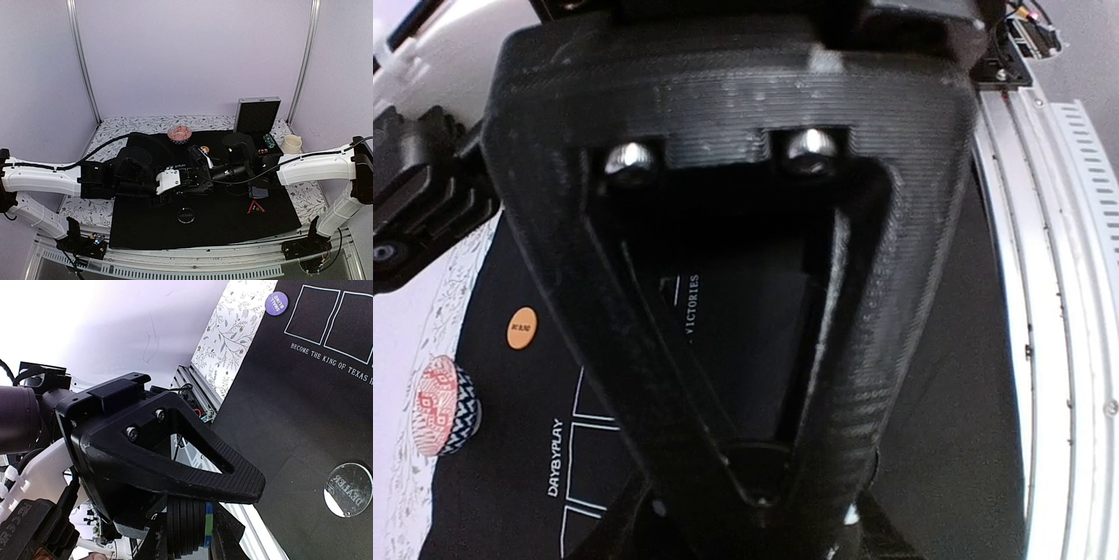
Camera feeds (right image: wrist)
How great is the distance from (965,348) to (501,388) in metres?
0.439

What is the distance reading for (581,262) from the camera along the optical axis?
0.148 feet

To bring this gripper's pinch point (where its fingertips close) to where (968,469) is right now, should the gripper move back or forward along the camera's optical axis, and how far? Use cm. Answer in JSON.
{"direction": "forward", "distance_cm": 10.5}

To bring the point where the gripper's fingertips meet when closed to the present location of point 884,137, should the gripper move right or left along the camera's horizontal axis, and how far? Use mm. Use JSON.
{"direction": "right", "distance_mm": 16}

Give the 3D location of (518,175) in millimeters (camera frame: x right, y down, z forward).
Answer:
(-26, -12, 40)

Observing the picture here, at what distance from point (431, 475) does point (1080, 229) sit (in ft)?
2.434

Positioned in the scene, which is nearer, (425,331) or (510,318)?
(510,318)

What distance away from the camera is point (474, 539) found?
0.295 meters

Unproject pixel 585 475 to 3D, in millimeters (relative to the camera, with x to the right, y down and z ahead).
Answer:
(-133, 169, 290)

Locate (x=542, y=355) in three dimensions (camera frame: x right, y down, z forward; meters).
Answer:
(-0.205, 0.082, 0.366)

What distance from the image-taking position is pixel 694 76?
0.126 feet

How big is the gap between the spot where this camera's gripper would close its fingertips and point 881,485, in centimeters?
16.9

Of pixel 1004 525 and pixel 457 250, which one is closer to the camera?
pixel 1004 525

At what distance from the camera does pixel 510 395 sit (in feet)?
1.179

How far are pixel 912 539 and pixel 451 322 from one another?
0.602m

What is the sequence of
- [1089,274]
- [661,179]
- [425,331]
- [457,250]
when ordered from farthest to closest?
[457,250] → [425,331] → [1089,274] → [661,179]

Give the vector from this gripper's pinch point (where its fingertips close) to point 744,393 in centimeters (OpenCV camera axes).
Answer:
(0.1, 3.3, 18.3)

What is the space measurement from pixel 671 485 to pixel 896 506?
215mm

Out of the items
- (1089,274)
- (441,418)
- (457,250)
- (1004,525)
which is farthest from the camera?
(457,250)

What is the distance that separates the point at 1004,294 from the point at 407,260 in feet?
1.026

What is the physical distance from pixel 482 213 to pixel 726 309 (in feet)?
0.793

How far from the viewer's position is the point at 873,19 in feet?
0.118

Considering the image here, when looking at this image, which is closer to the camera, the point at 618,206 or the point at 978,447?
the point at 618,206

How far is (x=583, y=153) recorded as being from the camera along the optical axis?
1.61 inches

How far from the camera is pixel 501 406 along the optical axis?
0.358 meters

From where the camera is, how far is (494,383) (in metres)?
0.376

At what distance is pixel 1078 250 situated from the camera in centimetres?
22.2
